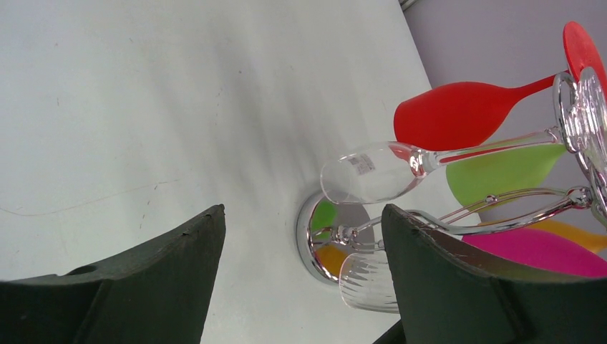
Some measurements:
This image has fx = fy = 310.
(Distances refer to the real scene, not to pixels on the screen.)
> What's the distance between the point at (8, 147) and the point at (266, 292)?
That's roughly 0.306 meters.
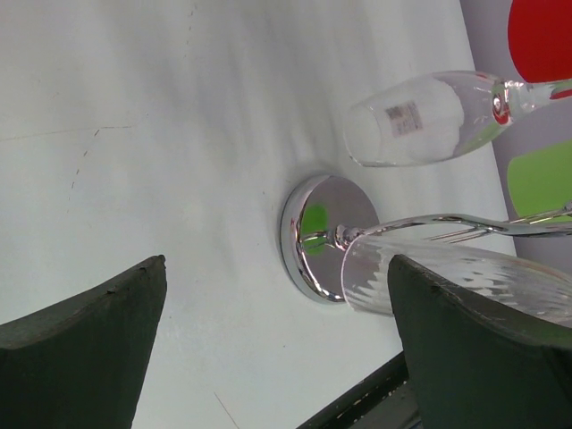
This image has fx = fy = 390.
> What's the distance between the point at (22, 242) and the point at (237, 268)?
That's roughly 0.172 meters.
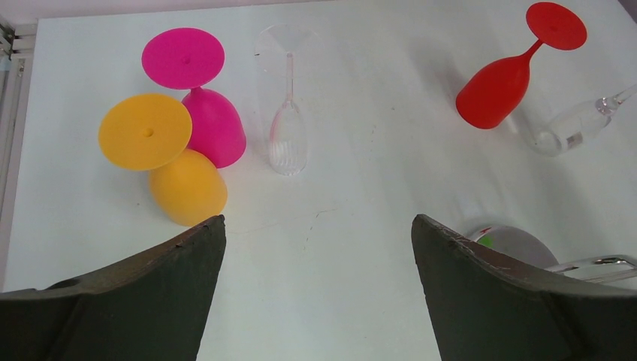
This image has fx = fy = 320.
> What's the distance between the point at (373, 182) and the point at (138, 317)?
That's roughly 0.399 meters.
